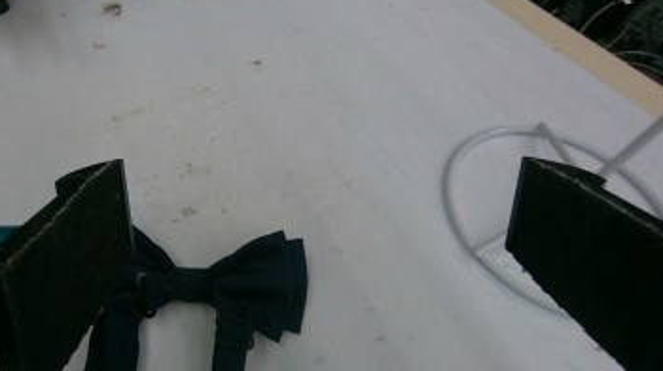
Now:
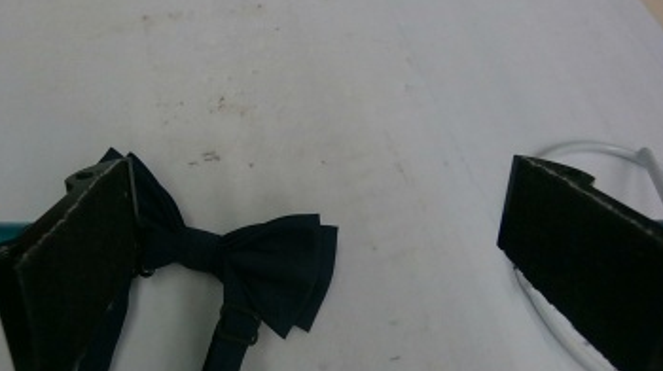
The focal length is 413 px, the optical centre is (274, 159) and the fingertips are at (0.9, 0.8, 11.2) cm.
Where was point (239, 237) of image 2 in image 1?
[221, 265]
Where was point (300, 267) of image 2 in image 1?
[277, 278]
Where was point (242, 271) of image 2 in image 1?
[229, 292]
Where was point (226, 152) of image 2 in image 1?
[200, 205]
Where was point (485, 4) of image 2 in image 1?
[388, 46]
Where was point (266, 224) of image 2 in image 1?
[240, 249]
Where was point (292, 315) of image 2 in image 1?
[281, 320]
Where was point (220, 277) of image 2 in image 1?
[212, 302]
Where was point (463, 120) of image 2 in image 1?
[391, 136]
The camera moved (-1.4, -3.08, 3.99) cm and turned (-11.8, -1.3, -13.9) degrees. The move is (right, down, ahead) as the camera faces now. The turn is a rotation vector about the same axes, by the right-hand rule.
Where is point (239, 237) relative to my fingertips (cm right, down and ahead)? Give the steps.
In image 1: (221, 265)
Lens distortion: small
Corrected for the turn = (221, 265) rotated by (11.8, 1.3, 13.9) degrees = (219, 164)
Parallax in y = 164 - 237 = -73 px
Pixels from centre = 164 - 159 = 5 px
Depth = (focal length * move down - pixels from centre * move ahead) / parallax = (413 * (-3.08) - 5 * 3.99) / (-73) = (-1272.04 - 19.95) / (-73) = -1291.99 / (-73) = 17.7 cm
Right of the camera = (x - centre x) * depth / focal length = (239 - 274) * 17.7 / 413 = -1.5 cm
Down from the camera = (y - centre y) * depth / focal length = (237 - 159) * 17.7 / 413 = 3.3 cm
From the fingertips = (right, down, depth) - fingertips = (-1.5, 3.3, 17.7) - (0.9, 0.8, 11.2) = (-2.4, 2.5, 6.5) cm
Between the fingers? no
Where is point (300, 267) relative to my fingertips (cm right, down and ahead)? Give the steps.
In image 1: (277, 278)
Lens distortion: small
Corrected for the turn = (277, 278) rotated by (11.8, 1.3, 13.9) degrees = (268, 189)
Parallax in y = 189 - 267 = -78 px
Pixels from centre = 189 - 159 = 30 px
Depth = (focal length * move down - pixels from centre * move ahead) / parallax = (413 * (-3.08) - 30 * 3.99) / (-78) = (-1272.04 - 119.7) / (-78) = -1391.74 / (-78) = 17.8 cm
Right of the camera = (x - centre x) * depth / focal length = (300 - 274) * 17.8 / 413 = 1.1 cm
Down from the camera = (y - centre y) * depth / focal length = (267 - 159) * 17.8 / 413 = 4.7 cm
From the fingertips = (right, down, depth) - fingertips = (1.1, 4.7, 17.8) - (0.9, 0.8, 11.2) = (0.2, 3.9, 6.6) cm
Between the fingers? no
